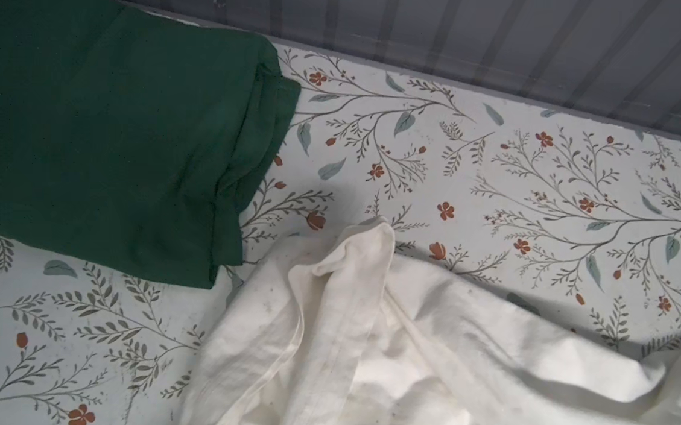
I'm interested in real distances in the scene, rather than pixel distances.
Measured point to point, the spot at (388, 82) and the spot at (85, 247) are 30.0 centimeters apart.
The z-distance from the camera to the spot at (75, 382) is 26.1 centimeters.
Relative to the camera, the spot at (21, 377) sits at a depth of 25.9 centimeters.
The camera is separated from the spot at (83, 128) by 29.7 centimeters.
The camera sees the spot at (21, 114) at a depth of 29.8 centimeters.
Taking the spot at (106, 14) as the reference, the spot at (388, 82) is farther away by 7.6 centimeters.
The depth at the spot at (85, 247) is 27.6 centimeters.
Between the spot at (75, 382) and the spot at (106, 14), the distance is 26.2 centimeters.
